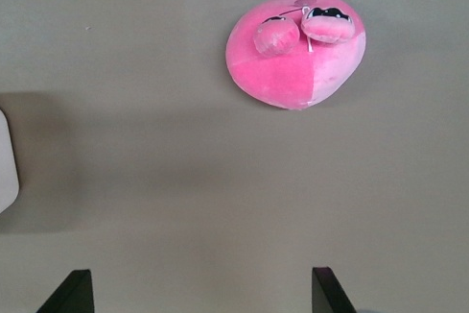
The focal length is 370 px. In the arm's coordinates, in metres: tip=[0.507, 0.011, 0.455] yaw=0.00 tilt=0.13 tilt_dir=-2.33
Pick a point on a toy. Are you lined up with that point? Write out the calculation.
Toy: at (296, 56)
Spot straight below the gripper: (243, 117)
Offset right in the image ≈ 0.070 m
Offset up in the image ≈ 0.095 m
Image right, in the arm's axes = (cos(yaw), sin(yaw)) = (cos(0.00), sin(0.00)) = (1.000, 0.000)
Image up, in the arm's axes = (-sin(yaw), cos(yaw)) = (0.000, 1.000)
Move = offset right × image right + offset up × image up = 0.070 × (1.000, 0.000) + 0.095 × (0.000, 1.000) = (0.070, 0.095) m
New position = tip + move = (0.507, 0.011) + (0.070, 0.095) = (0.577, 0.106) m
Length of the move = √(0.070² + 0.095²) = 0.118 m
Lined up (within 0.02 m)? 0.118 ≥ 0.02, so no
